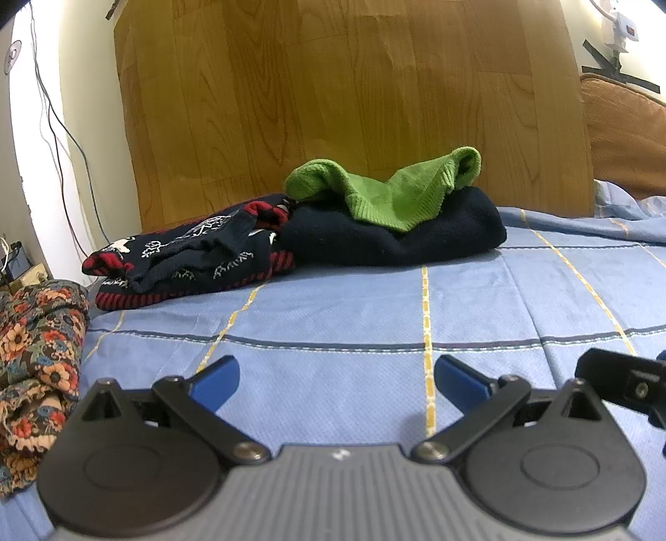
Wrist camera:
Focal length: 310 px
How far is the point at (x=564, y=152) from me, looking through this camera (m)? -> The camera is 0.329 metres from the point at (x=564, y=152).
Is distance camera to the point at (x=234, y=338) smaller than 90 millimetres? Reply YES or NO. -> NO
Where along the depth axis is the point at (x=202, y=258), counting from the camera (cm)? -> 28.3 centimetres or so.
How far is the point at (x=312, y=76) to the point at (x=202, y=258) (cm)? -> My estimate is 27.8 centimetres.
